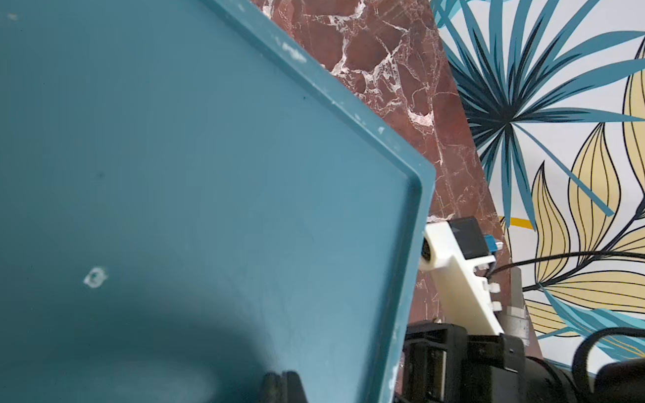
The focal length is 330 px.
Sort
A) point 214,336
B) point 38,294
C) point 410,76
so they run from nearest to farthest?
1. point 38,294
2. point 214,336
3. point 410,76

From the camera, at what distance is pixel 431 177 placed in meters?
0.151

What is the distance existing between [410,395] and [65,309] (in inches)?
8.89

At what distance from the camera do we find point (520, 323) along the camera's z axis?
557 mm

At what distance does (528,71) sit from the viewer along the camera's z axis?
0.595m

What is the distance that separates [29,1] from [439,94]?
0.602 meters

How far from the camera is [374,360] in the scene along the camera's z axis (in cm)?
11.8

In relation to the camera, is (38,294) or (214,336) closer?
(38,294)

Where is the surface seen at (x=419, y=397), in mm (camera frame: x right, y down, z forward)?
(61, 120, 230)

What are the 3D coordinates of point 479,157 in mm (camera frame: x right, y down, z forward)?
(301, -81, 696)

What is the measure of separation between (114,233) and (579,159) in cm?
68.4

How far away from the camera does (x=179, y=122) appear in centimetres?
9.2

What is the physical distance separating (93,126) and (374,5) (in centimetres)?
53.6

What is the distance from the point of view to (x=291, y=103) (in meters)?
0.117

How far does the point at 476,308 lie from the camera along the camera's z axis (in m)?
0.255

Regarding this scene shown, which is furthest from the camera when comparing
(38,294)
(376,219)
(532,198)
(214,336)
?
(532,198)

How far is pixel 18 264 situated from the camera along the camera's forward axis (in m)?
0.064

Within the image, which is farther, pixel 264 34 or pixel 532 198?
pixel 532 198

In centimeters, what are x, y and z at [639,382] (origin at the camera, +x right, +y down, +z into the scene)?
(17.4, 9.4, 21.2)

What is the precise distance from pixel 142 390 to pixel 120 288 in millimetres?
23

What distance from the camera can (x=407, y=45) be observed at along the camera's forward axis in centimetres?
56.2

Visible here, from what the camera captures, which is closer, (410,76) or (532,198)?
(410,76)

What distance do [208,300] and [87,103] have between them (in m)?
0.058
